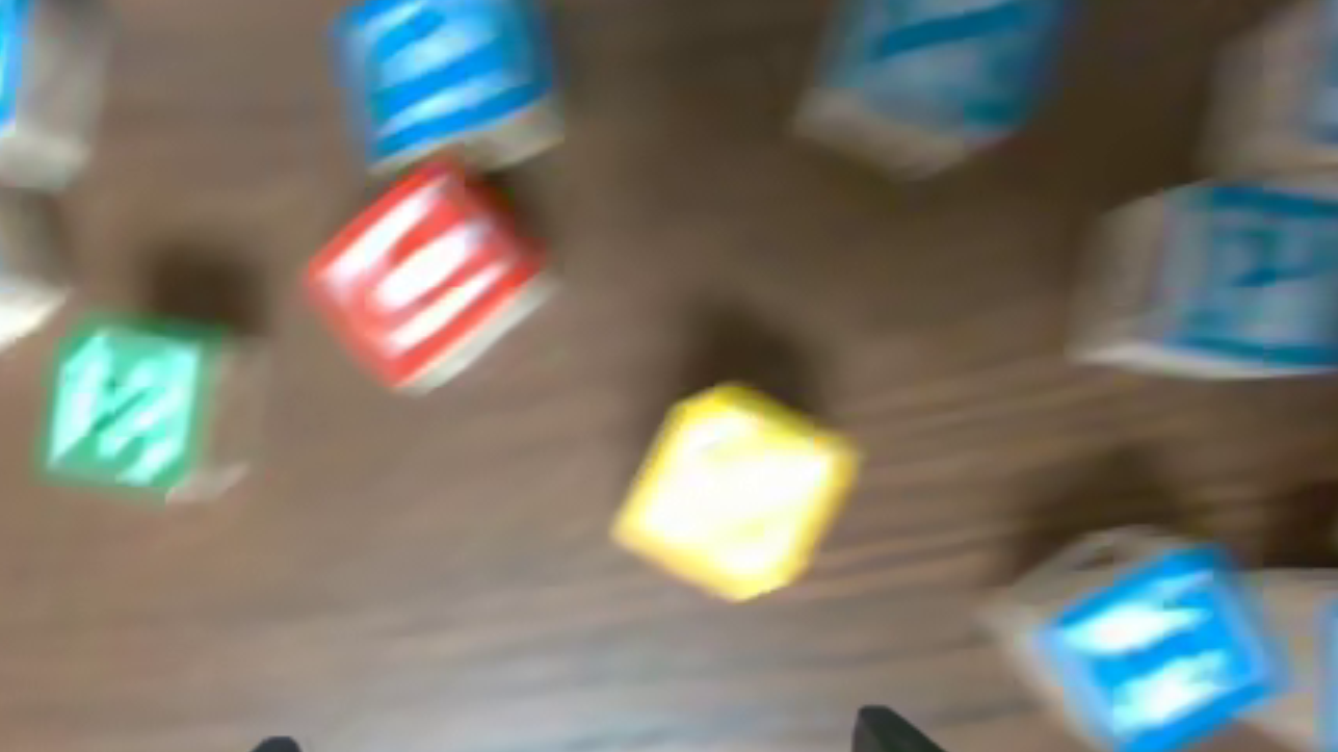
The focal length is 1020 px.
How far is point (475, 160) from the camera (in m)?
0.207
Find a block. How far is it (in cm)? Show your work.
Pixel: (949, 26)
Edges: (840, 14), (1040, 94)
Size in the image = sqrt((1040 - 840)^2 + (94 - 14)^2) = 215 px
Physical size ≈ 3.8 cm
Depth = focal length * physical size / size in the image = 1020 * 3.8 / 215 = 18.0 cm
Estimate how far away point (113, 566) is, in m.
0.231
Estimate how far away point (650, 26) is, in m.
0.215
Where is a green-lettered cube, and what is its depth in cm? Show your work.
Pixel: (151, 419)
Edges: (55, 391), (252, 423)
Size in the image = sqrt((252 - 55)^2 + (423 - 391)^2) = 200 px
Physical size ≈ 3.9 cm
Depth = focal length * physical size / size in the image = 1020 * 3.9 / 200 = 19.9 cm
